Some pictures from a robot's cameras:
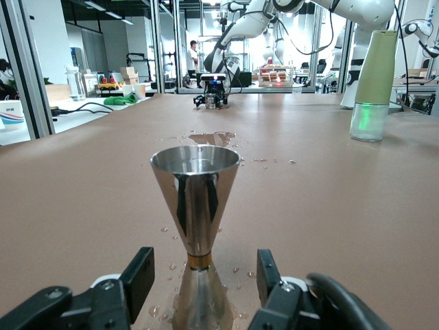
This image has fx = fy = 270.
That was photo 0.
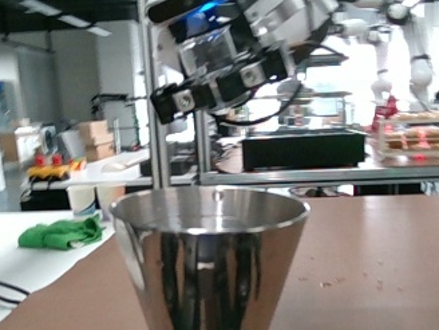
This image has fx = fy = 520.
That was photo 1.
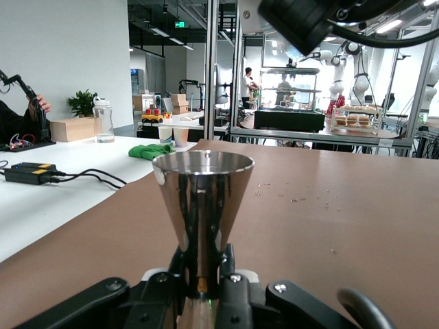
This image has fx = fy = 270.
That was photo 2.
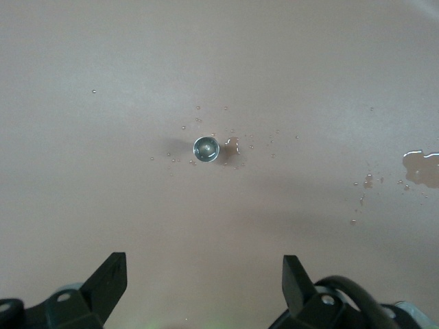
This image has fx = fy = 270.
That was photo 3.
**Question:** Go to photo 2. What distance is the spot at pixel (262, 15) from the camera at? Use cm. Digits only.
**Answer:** 24.4

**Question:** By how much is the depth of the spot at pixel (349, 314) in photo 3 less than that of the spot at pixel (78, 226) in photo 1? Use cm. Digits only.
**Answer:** 102.4

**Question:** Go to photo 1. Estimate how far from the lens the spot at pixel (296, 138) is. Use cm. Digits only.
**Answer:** 203.3

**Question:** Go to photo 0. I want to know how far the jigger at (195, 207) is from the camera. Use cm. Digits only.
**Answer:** 12.5

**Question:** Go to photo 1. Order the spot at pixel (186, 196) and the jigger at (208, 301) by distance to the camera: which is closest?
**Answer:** jigger at (208, 301)

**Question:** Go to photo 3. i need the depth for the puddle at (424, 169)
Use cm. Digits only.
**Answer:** 61.8

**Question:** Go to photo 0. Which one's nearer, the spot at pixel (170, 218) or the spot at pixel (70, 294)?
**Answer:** spot at pixel (70, 294)

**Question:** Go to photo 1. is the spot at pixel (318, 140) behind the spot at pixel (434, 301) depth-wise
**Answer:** yes

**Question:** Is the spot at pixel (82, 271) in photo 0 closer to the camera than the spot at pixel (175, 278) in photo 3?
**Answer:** yes

